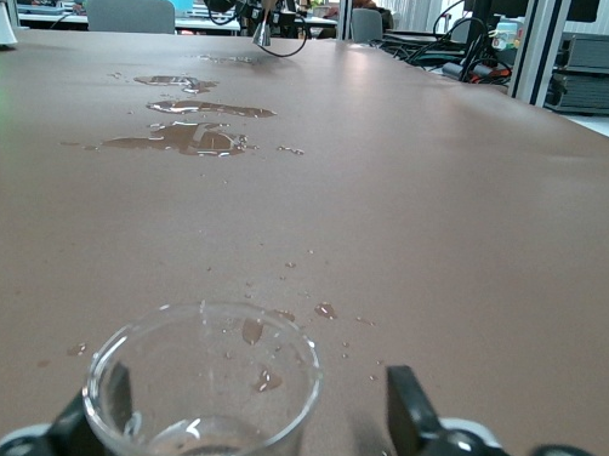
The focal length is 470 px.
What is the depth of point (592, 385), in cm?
19.1
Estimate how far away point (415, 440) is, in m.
0.116
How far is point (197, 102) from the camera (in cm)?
63.5
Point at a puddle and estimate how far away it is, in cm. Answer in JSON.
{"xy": [205, 140], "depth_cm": 47.3}
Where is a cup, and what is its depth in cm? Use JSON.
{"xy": [200, 392], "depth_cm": 16.4}
